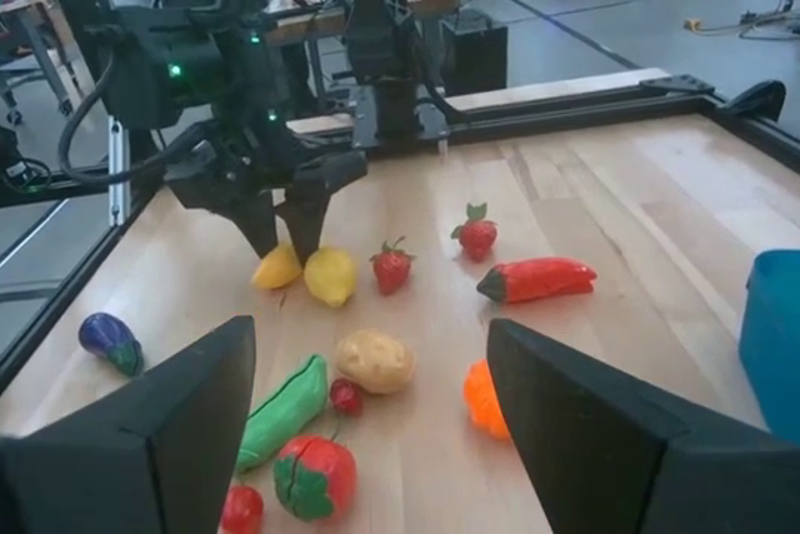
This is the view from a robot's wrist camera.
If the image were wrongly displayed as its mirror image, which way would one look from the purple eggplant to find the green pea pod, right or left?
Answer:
left
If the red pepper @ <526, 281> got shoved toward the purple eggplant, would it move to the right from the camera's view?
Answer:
no
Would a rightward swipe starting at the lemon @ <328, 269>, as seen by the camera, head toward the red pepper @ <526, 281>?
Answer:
yes
